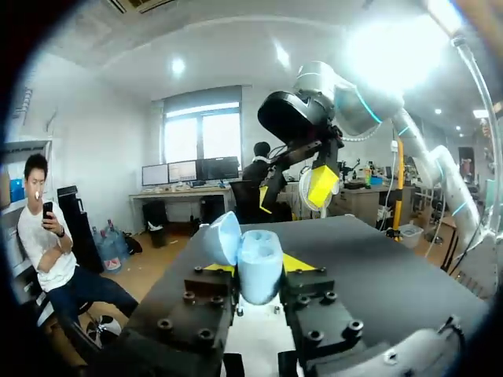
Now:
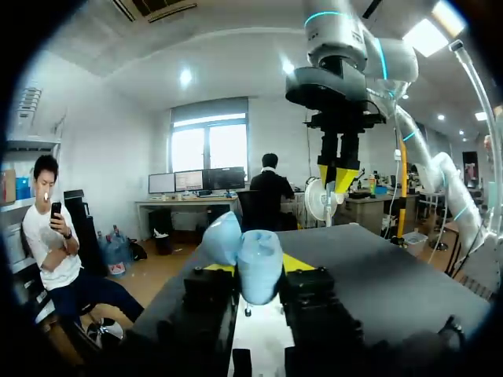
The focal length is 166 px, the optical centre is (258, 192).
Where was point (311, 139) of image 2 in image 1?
hidden
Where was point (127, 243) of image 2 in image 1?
[122, 237]
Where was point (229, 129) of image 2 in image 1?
[222, 118]
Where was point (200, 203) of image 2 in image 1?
[193, 193]
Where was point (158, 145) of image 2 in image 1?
[151, 137]
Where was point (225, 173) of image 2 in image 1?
[218, 163]
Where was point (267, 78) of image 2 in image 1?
[261, 66]
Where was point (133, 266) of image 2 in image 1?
[128, 260]
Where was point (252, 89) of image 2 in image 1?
[246, 78]
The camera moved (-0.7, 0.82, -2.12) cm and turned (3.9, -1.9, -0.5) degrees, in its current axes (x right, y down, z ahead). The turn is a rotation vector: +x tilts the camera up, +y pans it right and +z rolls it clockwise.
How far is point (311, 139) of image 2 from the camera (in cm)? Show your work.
Same point in image 1: hidden, so can't triangulate
Depth ~ 282.2 cm
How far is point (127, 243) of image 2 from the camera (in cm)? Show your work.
Same point in image 1: (122, 237)
Lens distortion: too large to triangulate
Depth ~ 149.1 cm
